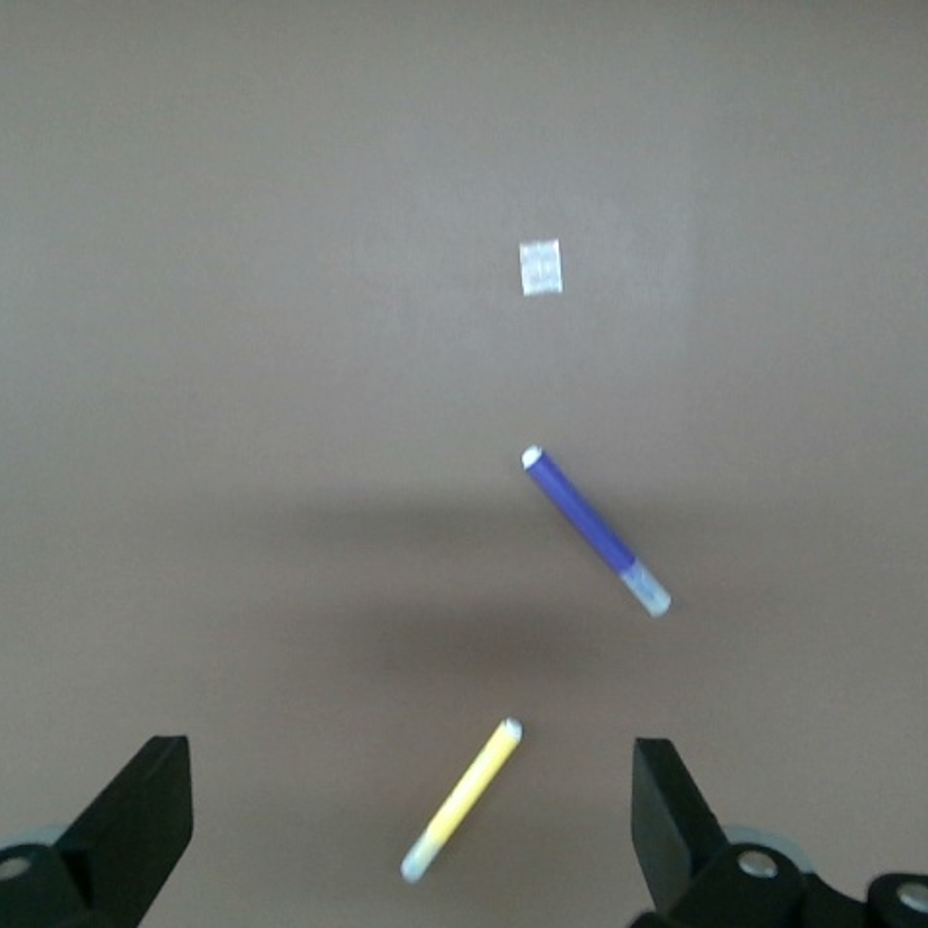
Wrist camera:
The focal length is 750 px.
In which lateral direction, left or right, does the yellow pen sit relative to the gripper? right
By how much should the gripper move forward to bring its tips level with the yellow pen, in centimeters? 31.9
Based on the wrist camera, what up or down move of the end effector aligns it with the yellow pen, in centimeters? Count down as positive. 18.6
